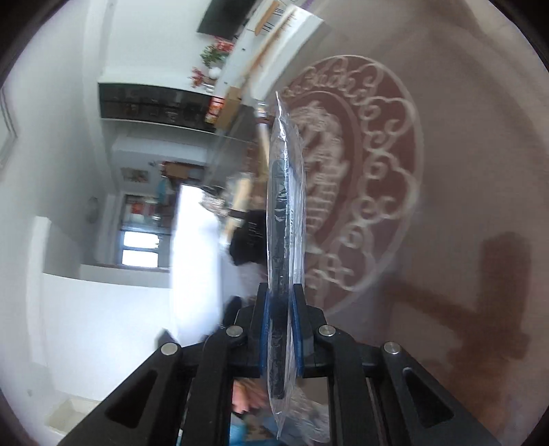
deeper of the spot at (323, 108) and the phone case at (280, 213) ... spot at (323, 108)
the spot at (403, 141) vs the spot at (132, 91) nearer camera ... spot at (403, 141)
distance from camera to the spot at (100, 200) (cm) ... 383.0
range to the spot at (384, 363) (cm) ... 5.5
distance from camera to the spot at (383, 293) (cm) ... 13.8
